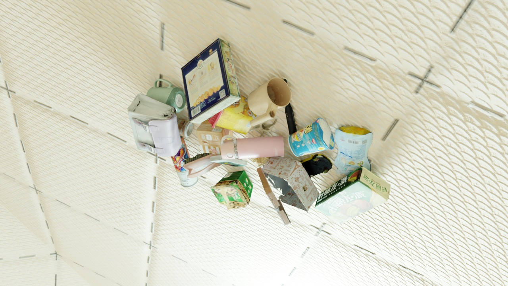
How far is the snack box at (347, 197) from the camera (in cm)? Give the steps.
Edge pixels: (324, 214), (381, 178)
Real span ≈ 21.5 cm
Span in the image = √((381 - 324)² + (214 - 178)²) = 67 px
Focal length ≈ 360 px
Depth = focal length × real span / span in the image = 360 × 21.5 / 67 = 115.5 cm
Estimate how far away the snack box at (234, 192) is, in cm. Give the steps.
Edge pixels: (218, 201), (251, 181)
Real span ≈ 13.9 cm
Span in the image = √((251 - 218)² + (201 - 181)²) = 39 px
Depth = focal length × real span / span in the image = 360 × 13.9 / 39 = 128.3 cm
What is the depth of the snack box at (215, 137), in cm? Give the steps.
Edge pixels: (203, 121), (231, 134)
Real span ≈ 10.3 cm
Span in the image = √((231 - 203)² + (134 - 121)²) = 31 px
Depth = focal length × real span / span in the image = 360 × 10.3 / 31 = 119.6 cm
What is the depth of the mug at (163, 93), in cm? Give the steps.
Edge pixels: (149, 88), (184, 107)
Real span ≈ 12.8 cm
Span in the image = √((184 - 149)² + (107 - 88)²) = 40 px
Depth = focal length × real span / span in the image = 360 × 12.8 / 40 = 115.2 cm
